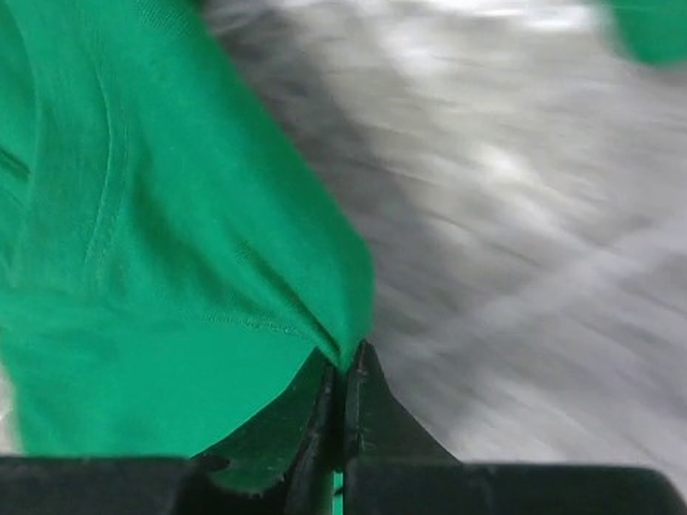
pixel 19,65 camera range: 187 mm
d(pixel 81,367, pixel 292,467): 188 mm
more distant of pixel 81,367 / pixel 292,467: Pixel 81,367
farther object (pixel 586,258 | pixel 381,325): Pixel 381,325
